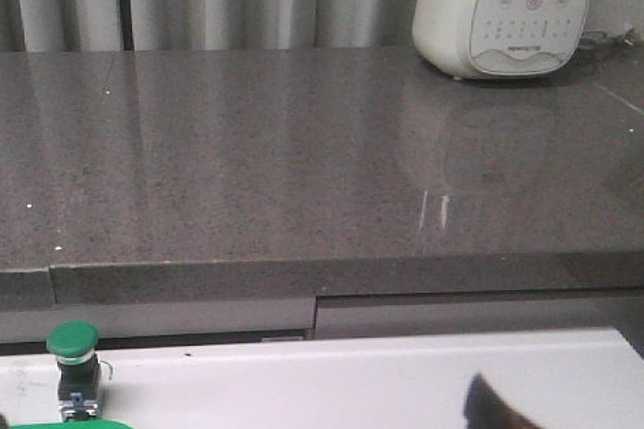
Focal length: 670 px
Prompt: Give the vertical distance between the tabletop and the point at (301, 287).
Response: 65 millimeters.

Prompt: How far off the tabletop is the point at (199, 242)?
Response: 95 millimeters.

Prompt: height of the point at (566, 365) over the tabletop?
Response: 0 millimeters.

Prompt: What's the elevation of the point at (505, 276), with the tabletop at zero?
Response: 68 millimeters.

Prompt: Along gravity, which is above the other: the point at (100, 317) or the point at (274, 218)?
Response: The point at (274, 218).

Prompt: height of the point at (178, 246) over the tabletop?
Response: 95 millimeters.

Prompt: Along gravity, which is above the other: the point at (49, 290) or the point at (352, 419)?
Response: The point at (49, 290).

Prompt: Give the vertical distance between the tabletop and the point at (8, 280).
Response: 85 millimeters.

